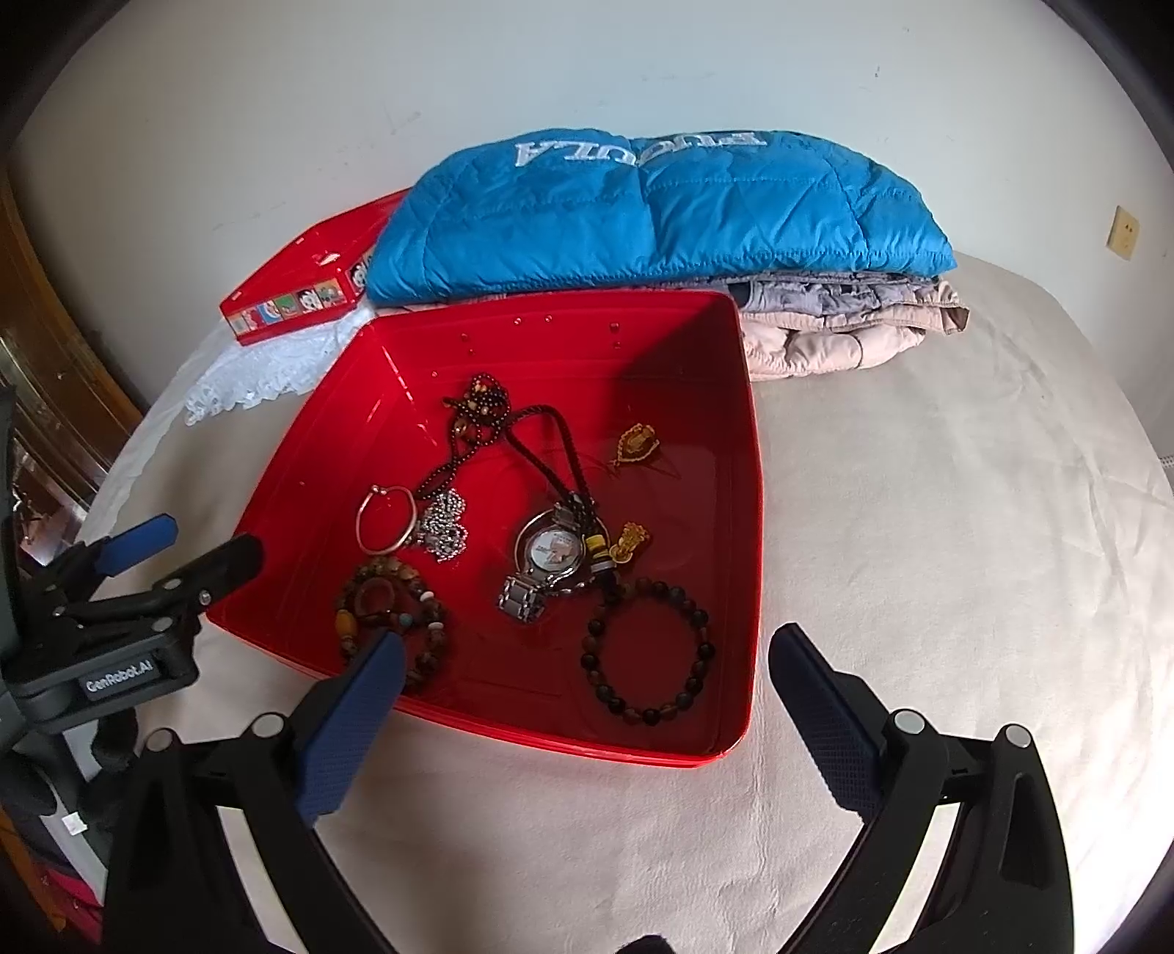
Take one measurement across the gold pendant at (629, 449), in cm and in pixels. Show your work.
Actual size: about 2.9 cm
Endpoints: (613, 462), (654, 431)
Size in pixels = sqrt((654 - 613)^2 + (462 - 431)^2) = 51 px
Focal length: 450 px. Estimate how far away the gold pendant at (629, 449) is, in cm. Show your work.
Depth = focal length * actual size / size in pixels = 450 * 2.9 / 51 = 25.6 cm
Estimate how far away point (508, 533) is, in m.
0.242
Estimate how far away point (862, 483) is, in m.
0.225
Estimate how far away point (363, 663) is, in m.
0.086
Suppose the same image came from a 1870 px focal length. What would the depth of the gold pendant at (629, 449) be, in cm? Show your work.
Depth = focal length * actual size / size in pixels = 1870 * 2.9 / 51 = 106.3 cm
